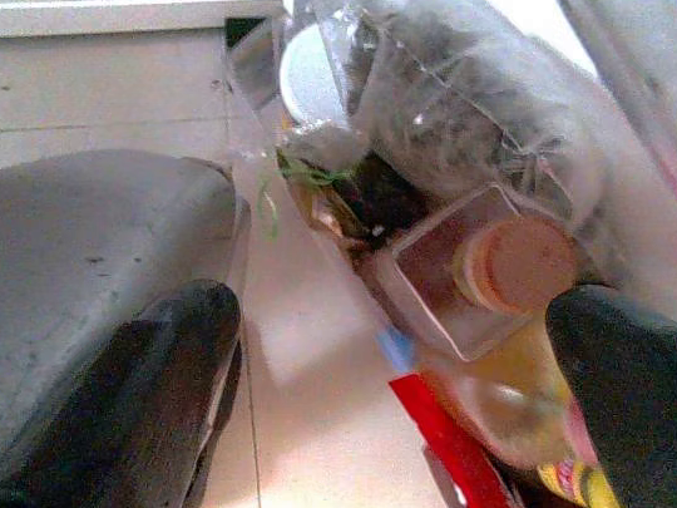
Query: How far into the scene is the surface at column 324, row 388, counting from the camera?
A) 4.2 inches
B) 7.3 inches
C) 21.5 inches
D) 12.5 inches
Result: C) 21.5 inches
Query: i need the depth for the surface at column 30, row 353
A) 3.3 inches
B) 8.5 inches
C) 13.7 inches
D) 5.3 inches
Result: A) 3.3 inches
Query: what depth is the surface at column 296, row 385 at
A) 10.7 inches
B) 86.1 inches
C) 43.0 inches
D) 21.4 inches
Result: D) 21.4 inches
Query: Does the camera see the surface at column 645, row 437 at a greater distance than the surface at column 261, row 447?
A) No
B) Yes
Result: A) No
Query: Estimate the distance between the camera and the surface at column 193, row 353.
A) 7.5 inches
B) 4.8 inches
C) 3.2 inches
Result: C) 3.2 inches
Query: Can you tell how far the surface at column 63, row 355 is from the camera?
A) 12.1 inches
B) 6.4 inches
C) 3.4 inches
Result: C) 3.4 inches
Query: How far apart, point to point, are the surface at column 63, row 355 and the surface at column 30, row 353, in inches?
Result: 0.2 inches.
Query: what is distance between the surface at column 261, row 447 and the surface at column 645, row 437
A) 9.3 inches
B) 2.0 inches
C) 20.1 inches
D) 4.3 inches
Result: C) 20.1 inches
